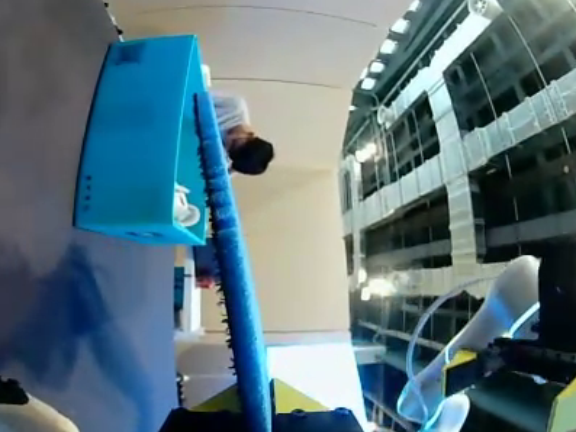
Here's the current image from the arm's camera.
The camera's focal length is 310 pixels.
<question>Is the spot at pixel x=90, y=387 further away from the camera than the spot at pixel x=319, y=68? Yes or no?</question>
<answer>No</answer>
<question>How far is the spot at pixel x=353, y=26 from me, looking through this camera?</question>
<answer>168 centimetres</answer>
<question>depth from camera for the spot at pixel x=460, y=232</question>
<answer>446 centimetres</answer>
